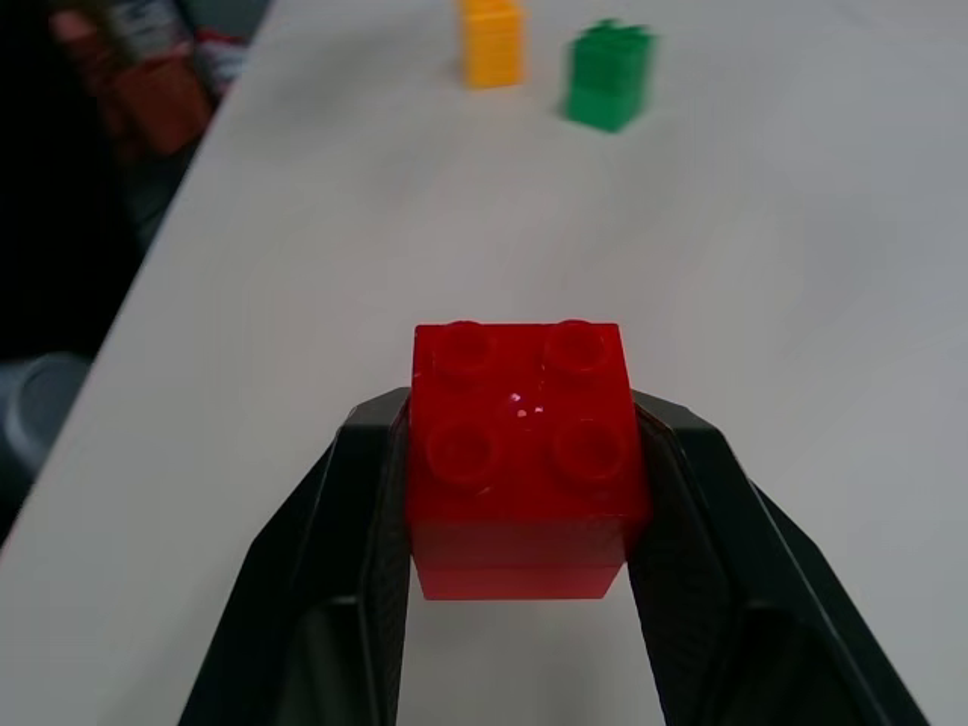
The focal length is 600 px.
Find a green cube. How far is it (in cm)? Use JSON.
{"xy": [610, 53], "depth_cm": 26.9}
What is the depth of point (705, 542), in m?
0.061
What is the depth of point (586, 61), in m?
0.277
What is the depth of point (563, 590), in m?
0.096
